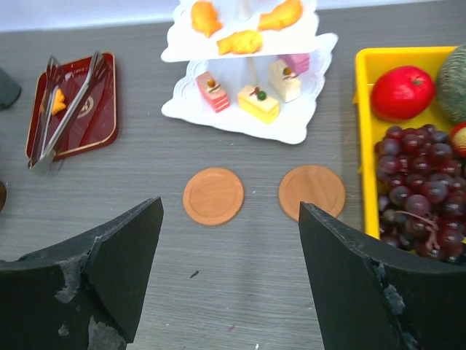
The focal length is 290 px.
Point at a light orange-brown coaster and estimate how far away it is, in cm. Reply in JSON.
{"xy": [214, 192], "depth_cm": 41.4}
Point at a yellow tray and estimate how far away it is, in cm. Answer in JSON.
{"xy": [374, 62], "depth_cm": 42.7}
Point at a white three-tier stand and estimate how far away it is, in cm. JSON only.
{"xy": [235, 71], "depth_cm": 52.2}
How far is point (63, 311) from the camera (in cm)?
6.7
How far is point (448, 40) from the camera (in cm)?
48.8
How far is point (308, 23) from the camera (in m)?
0.347
